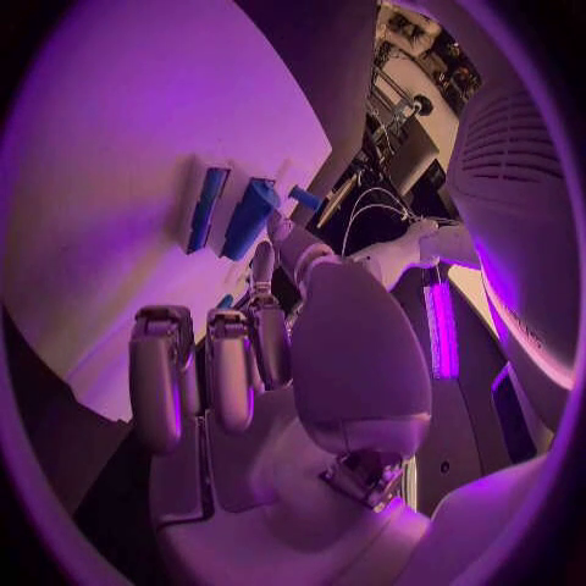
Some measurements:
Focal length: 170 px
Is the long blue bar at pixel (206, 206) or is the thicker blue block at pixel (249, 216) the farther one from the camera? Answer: the thicker blue block
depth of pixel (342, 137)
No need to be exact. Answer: 0.26 metres
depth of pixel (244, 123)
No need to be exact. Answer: 0.08 metres
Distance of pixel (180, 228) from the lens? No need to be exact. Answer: 0.10 metres
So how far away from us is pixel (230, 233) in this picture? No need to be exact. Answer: 0.13 metres
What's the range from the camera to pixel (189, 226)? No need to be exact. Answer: 0.09 metres
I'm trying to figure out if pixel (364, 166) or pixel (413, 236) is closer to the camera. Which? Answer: pixel (413, 236)
